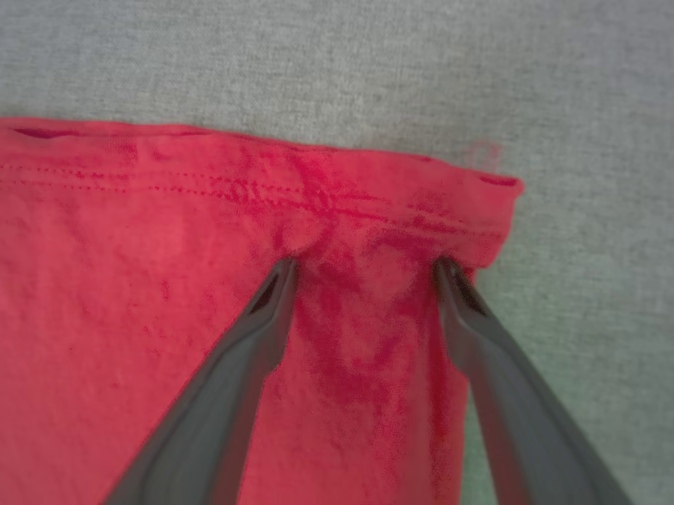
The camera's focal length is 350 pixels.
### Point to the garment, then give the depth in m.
column 87, row 280, 0.126 m

